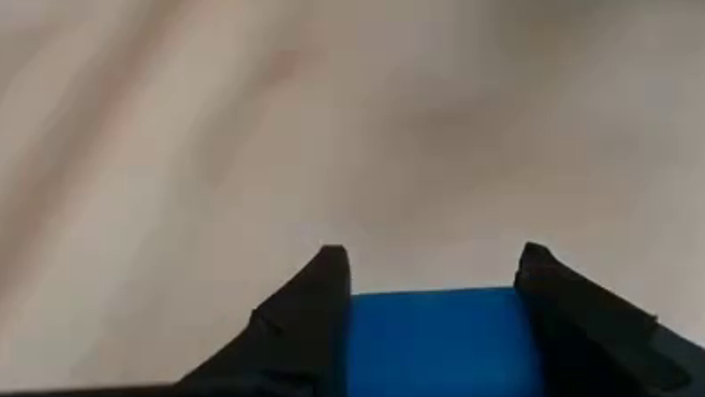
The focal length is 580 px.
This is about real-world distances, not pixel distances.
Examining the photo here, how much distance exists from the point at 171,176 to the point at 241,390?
0.662 feet

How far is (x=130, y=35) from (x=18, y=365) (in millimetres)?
138

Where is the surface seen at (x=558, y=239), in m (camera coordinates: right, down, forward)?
(0.083, 0.017, 0.230)

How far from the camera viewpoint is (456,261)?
8.88 inches

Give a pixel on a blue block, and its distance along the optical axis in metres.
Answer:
(440,372), 0.080 metres

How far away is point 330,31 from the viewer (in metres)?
0.260

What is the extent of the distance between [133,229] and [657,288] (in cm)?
20.5

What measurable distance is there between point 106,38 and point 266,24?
69 mm

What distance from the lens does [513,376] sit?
0.079m

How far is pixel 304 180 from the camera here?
235 mm

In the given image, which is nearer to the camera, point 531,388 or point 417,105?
point 531,388

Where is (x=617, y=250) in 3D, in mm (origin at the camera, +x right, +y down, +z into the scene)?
(107, 21, 229)

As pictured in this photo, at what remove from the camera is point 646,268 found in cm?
22.7

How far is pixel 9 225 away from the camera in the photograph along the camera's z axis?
0.738 feet

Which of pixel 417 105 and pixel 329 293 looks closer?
pixel 329 293

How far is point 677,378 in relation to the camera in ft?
0.200

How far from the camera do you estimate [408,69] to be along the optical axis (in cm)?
25.4

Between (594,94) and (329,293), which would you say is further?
(594,94)
